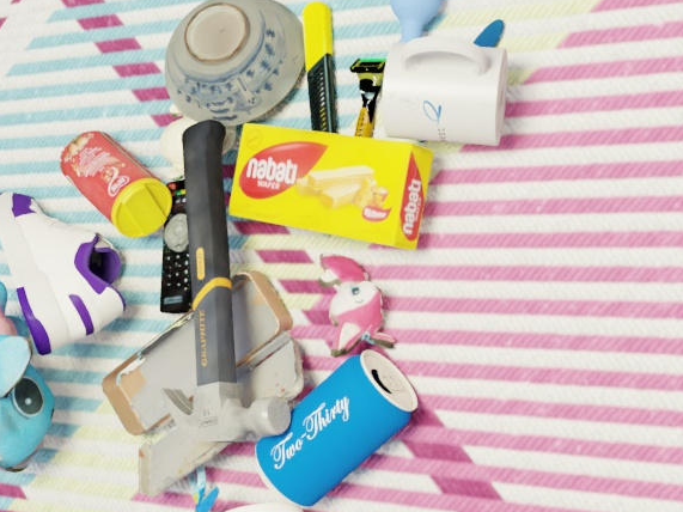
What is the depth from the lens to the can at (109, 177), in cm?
114.5
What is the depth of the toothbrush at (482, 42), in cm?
100.1
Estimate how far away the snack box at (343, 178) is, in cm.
102.3
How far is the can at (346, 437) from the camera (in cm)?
99.5
